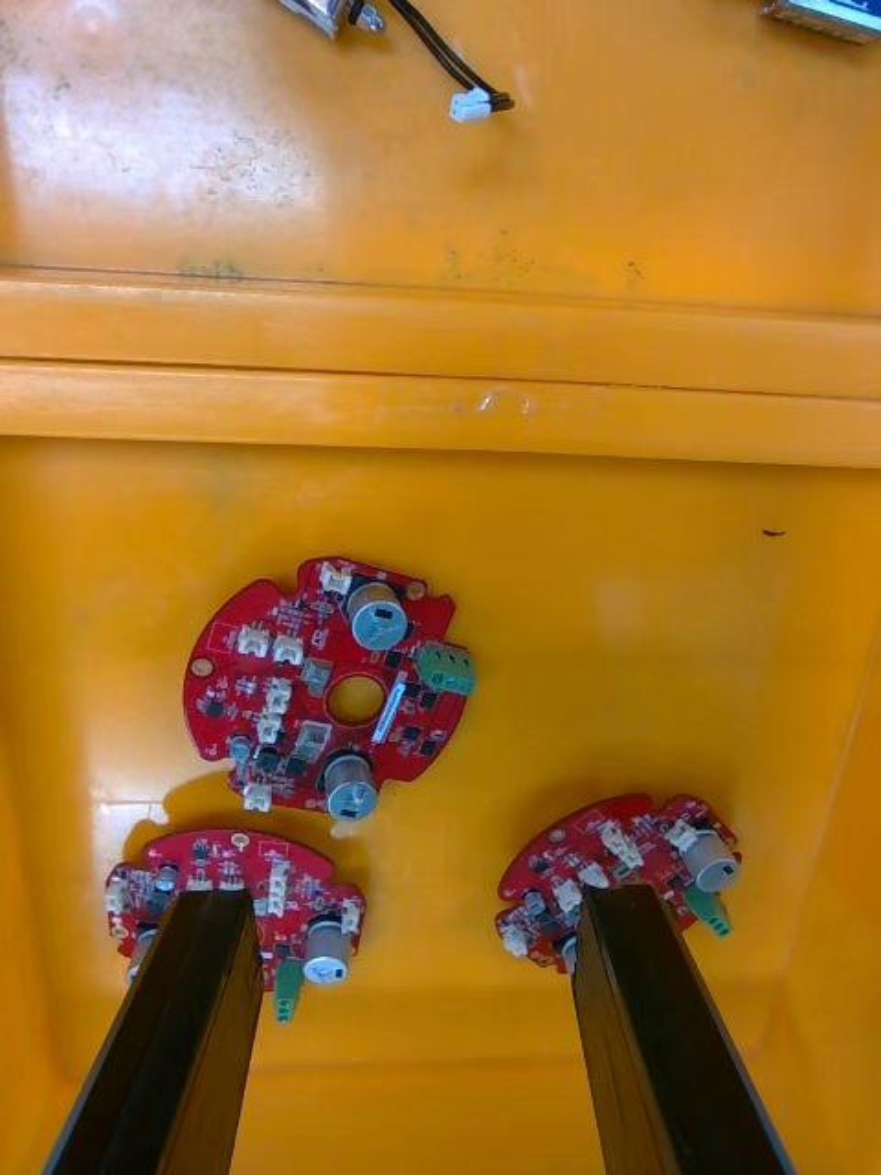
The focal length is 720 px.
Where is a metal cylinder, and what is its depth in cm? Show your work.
Location: (375, 617)
Endpoints: (361, 588), (391, 649)
Size in the image = sqrt((391 - 361)**2 + (649 - 588)**2) = 68 px
True size ~ 2.0 cm
Distance from the camera = focal length * true size / size in the image = 720 * 2.0 / 68 = 21.2 cm
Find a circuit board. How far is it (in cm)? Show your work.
Location: (265, 683)
Endpoints: (187, 672), (465, 702)
Size in the image = sqrt((465 - 187)**2 + (702 - 672)**2) = 280 px
True size ~ 9.0 cm
Distance from the camera = focal length * true size / size in the image = 720 * 9.0 / 280 = 23.1 cm
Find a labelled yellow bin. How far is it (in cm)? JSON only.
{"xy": [228, 296], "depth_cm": 14.3}
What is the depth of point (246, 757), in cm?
22.9
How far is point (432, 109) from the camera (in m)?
0.19
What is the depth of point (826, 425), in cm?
15.8
